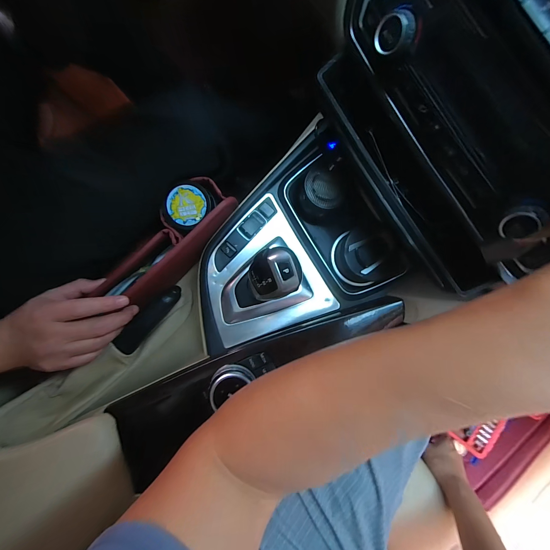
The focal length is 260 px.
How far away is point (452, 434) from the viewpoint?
0.666m

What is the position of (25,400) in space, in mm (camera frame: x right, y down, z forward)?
(-335, 168, 353)

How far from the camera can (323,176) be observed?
0.346 m

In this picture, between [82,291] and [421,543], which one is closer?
[82,291]

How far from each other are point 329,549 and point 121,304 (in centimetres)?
39.7

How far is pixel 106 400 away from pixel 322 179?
0.410 metres

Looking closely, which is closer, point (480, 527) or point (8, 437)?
point (8, 437)

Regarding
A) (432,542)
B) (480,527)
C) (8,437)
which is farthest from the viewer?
(432,542)

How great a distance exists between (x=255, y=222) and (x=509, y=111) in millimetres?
267

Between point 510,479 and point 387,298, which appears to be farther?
point 510,479

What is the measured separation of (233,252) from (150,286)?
0.114m

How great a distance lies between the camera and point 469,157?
0.194 meters

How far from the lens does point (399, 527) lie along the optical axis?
0.465 metres

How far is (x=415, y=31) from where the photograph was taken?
18.5 centimetres

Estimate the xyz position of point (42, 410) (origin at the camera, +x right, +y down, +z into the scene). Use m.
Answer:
(-0.298, 0.174, 0.337)

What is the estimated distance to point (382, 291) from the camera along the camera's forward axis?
35.9 centimetres

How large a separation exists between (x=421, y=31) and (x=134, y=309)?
0.393 meters

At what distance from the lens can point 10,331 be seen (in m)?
0.316

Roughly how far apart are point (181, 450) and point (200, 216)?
0.248 metres

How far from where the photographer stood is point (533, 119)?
0.532ft

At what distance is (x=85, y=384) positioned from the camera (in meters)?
0.350

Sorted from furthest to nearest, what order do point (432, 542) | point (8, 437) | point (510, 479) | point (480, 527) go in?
point (510, 479) → point (432, 542) → point (480, 527) → point (8, 437)

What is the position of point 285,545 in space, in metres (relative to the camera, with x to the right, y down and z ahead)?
(0.013, 0.339, 0.330)
